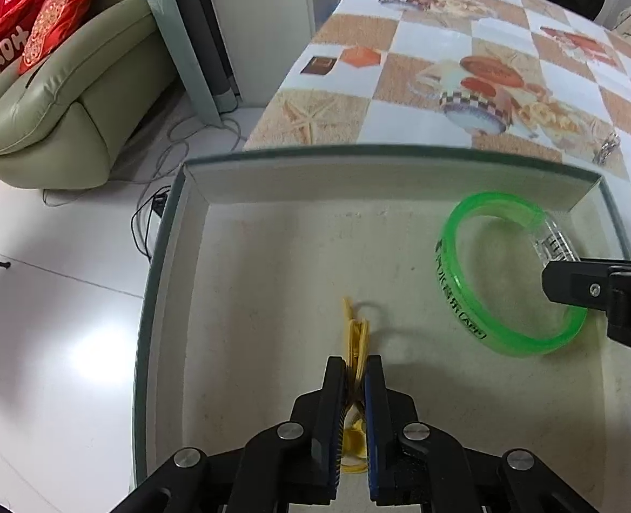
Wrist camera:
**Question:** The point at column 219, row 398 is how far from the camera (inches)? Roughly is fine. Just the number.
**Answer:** 5

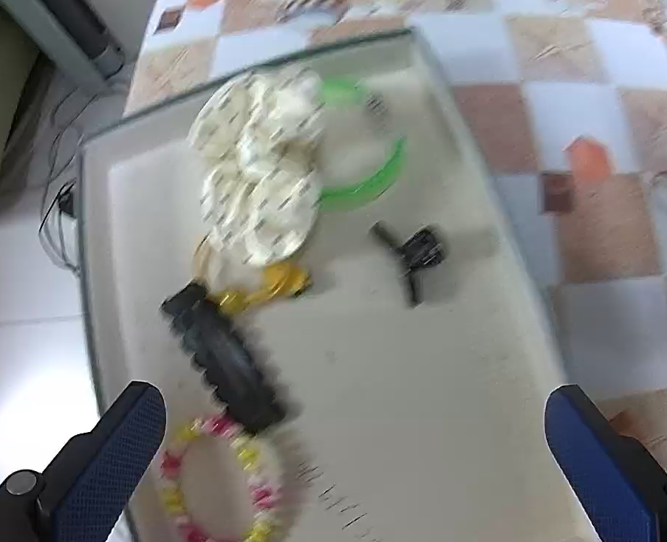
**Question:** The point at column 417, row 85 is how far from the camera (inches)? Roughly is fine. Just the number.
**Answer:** 10

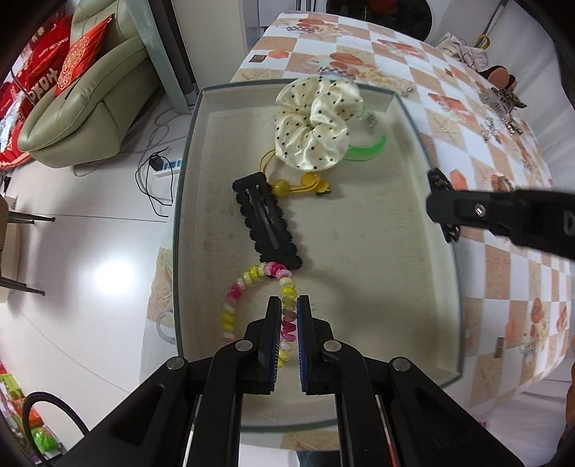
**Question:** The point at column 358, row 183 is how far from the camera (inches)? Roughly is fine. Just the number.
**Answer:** 7

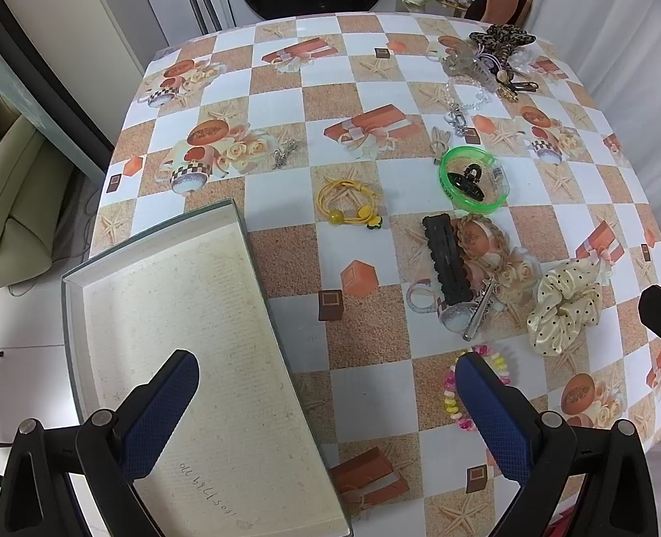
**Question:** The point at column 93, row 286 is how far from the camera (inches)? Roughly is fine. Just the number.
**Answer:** 10

